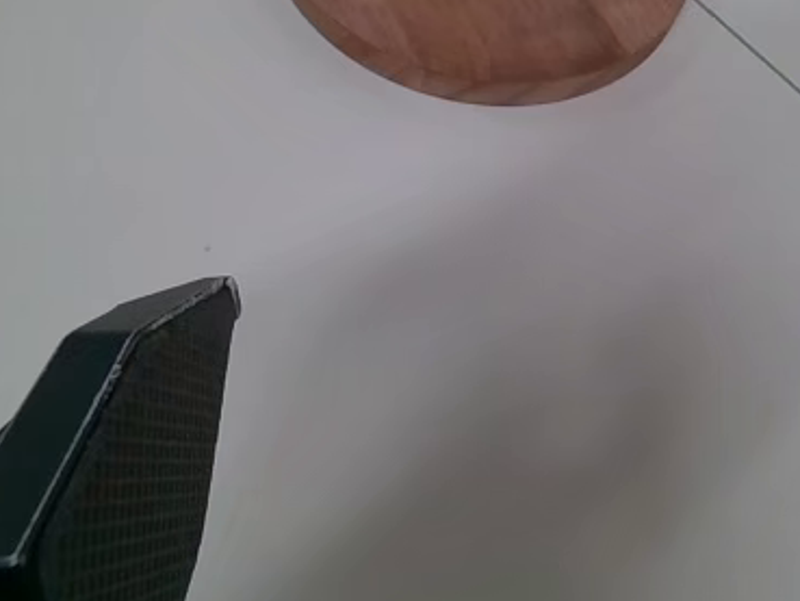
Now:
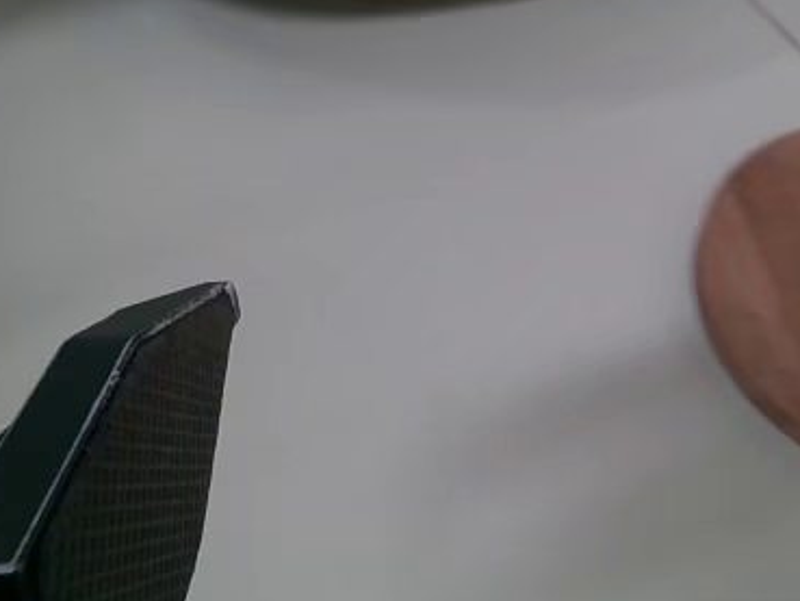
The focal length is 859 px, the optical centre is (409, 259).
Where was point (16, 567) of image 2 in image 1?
on the gripper
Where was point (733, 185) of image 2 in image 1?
out of view
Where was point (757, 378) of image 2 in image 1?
[337, 16]
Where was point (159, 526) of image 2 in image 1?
on the gripper
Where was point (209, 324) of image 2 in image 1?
on the gripper
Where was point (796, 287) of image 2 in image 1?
out of view
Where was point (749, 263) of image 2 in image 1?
out of view
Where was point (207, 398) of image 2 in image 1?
on the gripper
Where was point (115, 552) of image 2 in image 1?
on the gripper
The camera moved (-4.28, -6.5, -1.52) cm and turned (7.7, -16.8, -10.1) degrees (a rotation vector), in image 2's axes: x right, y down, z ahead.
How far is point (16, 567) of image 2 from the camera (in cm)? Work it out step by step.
Match in image 1: it moves with the camera, so can't triangulate
Depth ≈ 5.6 cm
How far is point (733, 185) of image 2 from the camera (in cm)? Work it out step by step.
Match in image 1: out of view, so can't triangulate
Depth ≈ 28.6 cm
